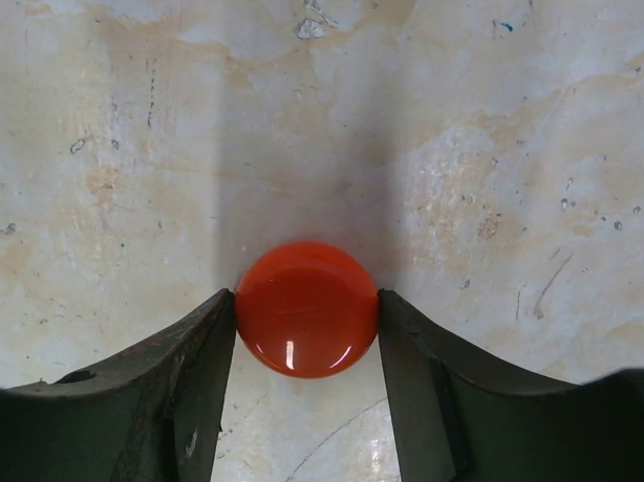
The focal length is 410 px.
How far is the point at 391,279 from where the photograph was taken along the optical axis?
0.489 feet

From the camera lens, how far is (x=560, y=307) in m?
0.151

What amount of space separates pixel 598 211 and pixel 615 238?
13 mm

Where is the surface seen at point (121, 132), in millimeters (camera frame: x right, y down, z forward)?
(-66, -36, 135)

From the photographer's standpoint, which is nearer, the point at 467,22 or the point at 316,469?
the point at 467,22

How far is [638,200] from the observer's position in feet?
0.453

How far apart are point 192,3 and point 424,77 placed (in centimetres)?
7.4

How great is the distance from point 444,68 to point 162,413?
4.73 inches

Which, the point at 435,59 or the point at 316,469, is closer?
the point at 435,59

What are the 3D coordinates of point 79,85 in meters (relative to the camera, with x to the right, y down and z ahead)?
(-0.078, -0.050, 0.130)

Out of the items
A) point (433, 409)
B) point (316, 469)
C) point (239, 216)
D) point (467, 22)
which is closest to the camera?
point (433, 409)

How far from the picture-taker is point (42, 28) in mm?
125

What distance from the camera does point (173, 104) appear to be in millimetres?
131

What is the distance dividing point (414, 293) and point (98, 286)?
11.8 centimetres

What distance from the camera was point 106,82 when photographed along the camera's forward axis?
130 millimetres

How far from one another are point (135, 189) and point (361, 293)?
0.278 ft

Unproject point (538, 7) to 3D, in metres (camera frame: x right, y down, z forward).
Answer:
(0.064, -0.069, 0.120)

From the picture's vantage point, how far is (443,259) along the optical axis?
14.6 centimetres

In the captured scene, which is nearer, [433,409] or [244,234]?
[433,409]

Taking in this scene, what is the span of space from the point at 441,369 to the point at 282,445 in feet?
0.397

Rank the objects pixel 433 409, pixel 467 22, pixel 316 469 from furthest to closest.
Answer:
pixel 316 469
pixel 467 22
pixel 433 409

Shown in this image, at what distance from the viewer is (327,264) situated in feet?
0.424

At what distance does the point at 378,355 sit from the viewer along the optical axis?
159mm
